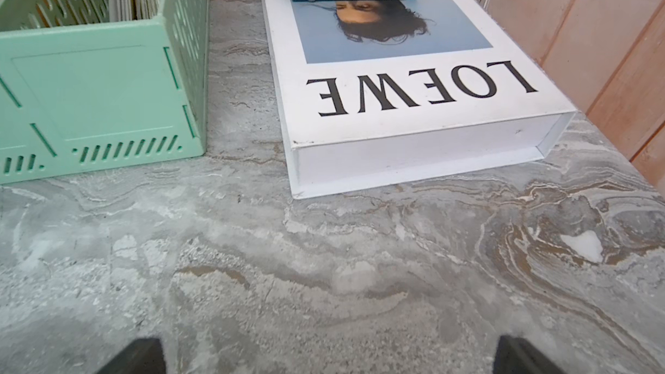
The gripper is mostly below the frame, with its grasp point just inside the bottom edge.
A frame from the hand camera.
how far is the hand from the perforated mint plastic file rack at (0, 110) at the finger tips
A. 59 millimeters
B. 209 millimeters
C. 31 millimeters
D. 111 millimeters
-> B.
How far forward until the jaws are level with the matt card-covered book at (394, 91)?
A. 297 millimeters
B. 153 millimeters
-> B.
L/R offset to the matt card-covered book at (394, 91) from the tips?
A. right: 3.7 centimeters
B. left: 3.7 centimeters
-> A.
